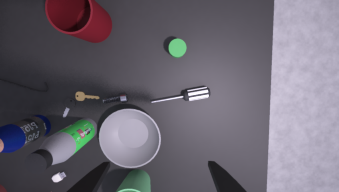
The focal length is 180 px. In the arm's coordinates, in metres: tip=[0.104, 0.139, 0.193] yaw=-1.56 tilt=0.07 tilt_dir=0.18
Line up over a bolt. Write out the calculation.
Bolt: at (117, 99)
Going straight down, the gripper lands at: (166, 111)
Gap right in the image: about -0.099 m
Gap up in the image: about 0.028 m
Image right, in the arm's axes = (cos(yaw), sin(yaw)) = (cos(-1.56), sin(-1.56)) = (0.011, -1.000)
Image up, in the arm's axes = (-sin(yaw), cos(yaw)) = (1.000, 0.011)
Move = gap right * image right + gap up * image up = -0.099 * (0.011, -1.000) + 0.028 * (1.000, 0.011) = (0.027, 0.099) m
New position = tip + move = (0.104, 0.139) + (0.027, 0.099) = (0.131, 0.238) m
Length of the move = sqrt(0.027^2 + 0.099^2) = 0.103 m
Already lined up (within 0.02 m)? 0.103 >= 0.02, so no
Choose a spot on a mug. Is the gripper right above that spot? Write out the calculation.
Mug: at (78, 17)
Going straight down, the gripper lands at: (166, 111)
Gap right in the image: about -0.170 m
Gap up in the image: about 0.189 m
Image right, in the arm's axes = (cos(yaw), sin(yaw)) = (cos(-1.56), sin(-1.56)) = (0.011, -1.000)
Image up, in the arm's axes = (-sin(yaw), cos(yaw)) = (1.000, 0.011)
Move = gap right * image right + gap up * image up = -0.170 * (0.011, -1.000) + 0.189 * (1.000, 0.011) = (0.187, 0.172) m
New position = tip + move = (0.104, 0.139) + (0.187, 0.172) = (0.291, 0.311) m
Length of the move = sqrt(0.187^2 + 0.172^2) = 0.254 m
Lined up (within 0.02 m)? 0.254 >= 0.02, so no
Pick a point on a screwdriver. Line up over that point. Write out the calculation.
Screwdriver: at (191, 94)
Going straight down, the gripper lands at: (166, 111)
Gap right in the image: about 0.051 m
Gap up in the image: about 0.037 m
Image right, in the arm's axes = (cos(yaw), sin(yaw)) = (cos(-1.56), sin(-1.56)) = (0.011, -1.000)
Image up, in the arm's axes = (-sin(yaw), cos(yaw)) = (1.000, 0.011)
Move = gap right * image right + gap up * image up = 0.051 * (0.011, -1.000) + 0.037 * (1.000, 0.011) = (0.038, -0.051) m
New position = tip + move = (0.104, 0.139) + (0.038, -0.051) = (0.142, 0.088) m
Length of the move = sqrt(0.038^2 + (-0.051)^2) = 0.064 m
Already lined up (within 0.02 m)? 0.064 >= 0.02, so no
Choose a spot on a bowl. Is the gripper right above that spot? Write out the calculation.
Bowl: at (129, 137)
Going straight down, the gripper lands at: (166, 111)
Gap right in the image: about -0.078 m
Gap up in the image: about -0.058 m
Image right, in the arm's axes = (cos(yaw), sin(yaw)) = (cos(-1.56), sin(-1.56)) = (0.011, -1.000)
Image up, in the arm's axes = (-sin(yaw), cos(yaw)) = (1.000, 0.011)
Move = gap right * image right + gap up * image up = -0.078 * (0.011, -1.000) + (-0.058) * (1.000, 0.011) = (-0.059, 0.077) m
New position = tip + move = (0.104, 0.139) + (-0.059, 0.077) = (0.045, 0.216) m
Length of the move = sqrt((-0.059)^2 + 0.077^2) = 0.097 m
Lined up (within 0.02 m)? 0.097 >= 0.02, so no
